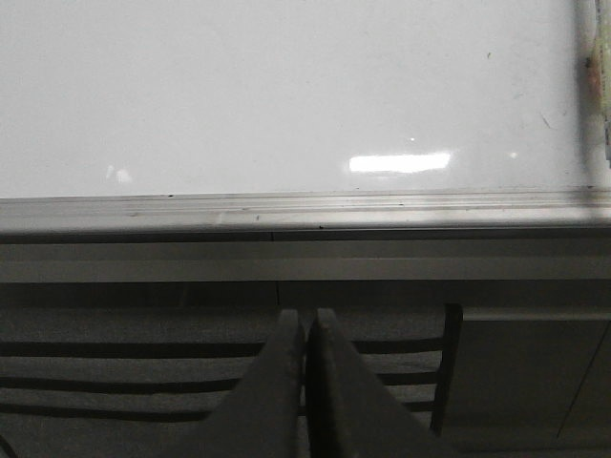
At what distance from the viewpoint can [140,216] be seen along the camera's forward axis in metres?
0.263

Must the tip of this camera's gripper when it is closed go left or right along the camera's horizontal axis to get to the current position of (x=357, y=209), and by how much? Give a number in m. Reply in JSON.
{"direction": "right", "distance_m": 0.028}

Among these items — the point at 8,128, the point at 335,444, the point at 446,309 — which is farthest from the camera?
the point at 446,309

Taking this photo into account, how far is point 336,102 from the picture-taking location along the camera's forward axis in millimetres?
254

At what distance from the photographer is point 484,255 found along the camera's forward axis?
0.869ft

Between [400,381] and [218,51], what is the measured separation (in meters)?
0.287

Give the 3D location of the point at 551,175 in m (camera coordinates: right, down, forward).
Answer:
(0.128, -0.018, 0.248)

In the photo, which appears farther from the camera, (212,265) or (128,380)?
(128,380)

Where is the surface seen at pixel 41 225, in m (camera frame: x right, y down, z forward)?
(-0.147, 0.009, 0.265)

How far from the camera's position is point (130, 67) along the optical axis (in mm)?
260

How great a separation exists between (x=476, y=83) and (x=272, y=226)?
132 mm

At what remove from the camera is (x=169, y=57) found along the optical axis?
25.9 cm

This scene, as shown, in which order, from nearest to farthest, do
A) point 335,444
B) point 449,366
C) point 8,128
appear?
point 335,444
point 8,128
point 449,366

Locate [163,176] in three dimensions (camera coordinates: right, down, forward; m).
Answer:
(-0.080, -0.019, 0.264)

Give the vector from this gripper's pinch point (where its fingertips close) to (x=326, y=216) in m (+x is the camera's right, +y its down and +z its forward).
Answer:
(0.012, -0.030, 0.138)

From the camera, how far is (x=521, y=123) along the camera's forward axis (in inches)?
9.73

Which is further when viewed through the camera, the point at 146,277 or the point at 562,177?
the point at 146,277

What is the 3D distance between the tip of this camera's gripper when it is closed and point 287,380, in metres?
0.037

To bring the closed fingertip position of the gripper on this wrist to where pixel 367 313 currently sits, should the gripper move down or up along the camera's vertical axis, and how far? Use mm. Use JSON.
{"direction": "down", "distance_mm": 42}

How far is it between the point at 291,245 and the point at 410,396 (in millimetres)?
209

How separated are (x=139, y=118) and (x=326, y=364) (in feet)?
0.708

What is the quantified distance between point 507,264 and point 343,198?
0.105 meters

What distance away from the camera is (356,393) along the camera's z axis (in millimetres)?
77

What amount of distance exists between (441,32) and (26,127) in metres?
0.233

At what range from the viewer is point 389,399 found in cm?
7.6

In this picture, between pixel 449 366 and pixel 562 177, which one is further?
pixel 449 366

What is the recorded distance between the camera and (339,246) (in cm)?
26.6
